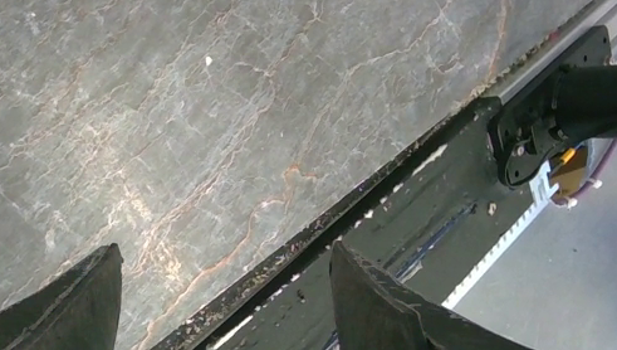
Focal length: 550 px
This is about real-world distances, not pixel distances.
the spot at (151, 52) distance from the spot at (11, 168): 0.09 m
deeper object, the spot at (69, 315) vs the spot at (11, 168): the spot at (11, 168)
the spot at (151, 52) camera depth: 0.28 m
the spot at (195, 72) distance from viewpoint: 0.30 m
